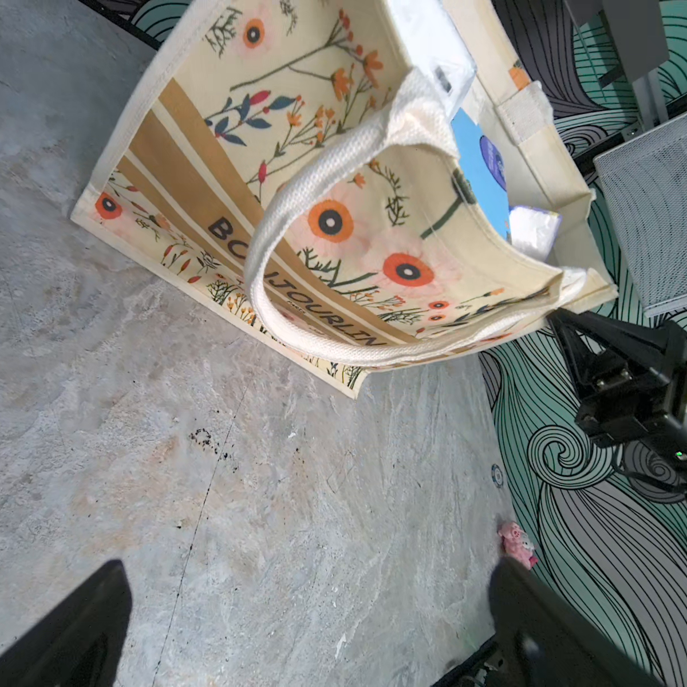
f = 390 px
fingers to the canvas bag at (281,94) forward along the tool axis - 17cm
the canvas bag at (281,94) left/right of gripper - left
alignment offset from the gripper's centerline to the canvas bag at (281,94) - 1cm left / 11cm up
